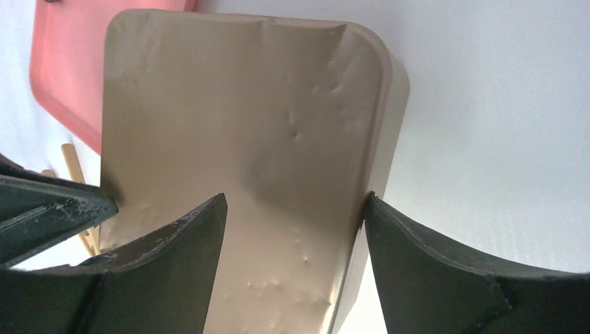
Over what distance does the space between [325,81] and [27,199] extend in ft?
0.638

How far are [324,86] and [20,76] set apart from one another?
47.3 cm

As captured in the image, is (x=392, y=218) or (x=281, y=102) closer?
(x=392, y=218)

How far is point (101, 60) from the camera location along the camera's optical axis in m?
0.312

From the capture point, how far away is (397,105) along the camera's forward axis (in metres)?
0.150

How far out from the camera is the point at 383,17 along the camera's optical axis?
18.2 cm

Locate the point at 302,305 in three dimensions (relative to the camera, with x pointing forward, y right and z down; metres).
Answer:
(0.153, 0.002, 0.070)

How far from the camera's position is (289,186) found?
5.76 inches

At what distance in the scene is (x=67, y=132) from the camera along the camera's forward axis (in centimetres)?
35.9

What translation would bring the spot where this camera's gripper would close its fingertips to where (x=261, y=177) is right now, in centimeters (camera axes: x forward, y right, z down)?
(0.5, -1.7, -1.2)

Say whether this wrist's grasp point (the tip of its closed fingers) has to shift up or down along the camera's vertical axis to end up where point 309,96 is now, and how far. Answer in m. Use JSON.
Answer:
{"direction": "up", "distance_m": 0.049}

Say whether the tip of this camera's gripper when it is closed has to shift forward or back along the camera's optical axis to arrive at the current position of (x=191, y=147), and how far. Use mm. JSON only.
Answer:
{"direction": "forward", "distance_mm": 28}

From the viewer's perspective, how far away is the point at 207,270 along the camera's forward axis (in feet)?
0.383

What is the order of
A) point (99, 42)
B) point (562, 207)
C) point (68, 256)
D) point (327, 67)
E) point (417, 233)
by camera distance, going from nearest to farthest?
point (417, 233)
point (327, 67)
point (562, 207)
point (99, 42)
point (68, 256)

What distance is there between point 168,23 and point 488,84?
0.183 metres

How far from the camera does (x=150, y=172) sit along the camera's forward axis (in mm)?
194

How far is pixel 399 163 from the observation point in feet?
0.619

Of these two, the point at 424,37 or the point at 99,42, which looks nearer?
the point at 424,37

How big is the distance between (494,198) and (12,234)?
11.14 inches

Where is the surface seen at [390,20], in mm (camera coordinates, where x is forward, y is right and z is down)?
(181, 56, -89)

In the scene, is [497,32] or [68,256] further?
[68,256]

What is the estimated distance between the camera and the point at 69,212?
19.2 centimetres

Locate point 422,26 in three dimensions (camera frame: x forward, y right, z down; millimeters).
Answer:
(173, 73, -82)

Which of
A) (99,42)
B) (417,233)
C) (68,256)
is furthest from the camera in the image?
(68,256)

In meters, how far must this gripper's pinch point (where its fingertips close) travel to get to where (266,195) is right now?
0.015

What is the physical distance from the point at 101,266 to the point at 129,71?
0.161m

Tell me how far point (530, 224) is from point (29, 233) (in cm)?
29.2
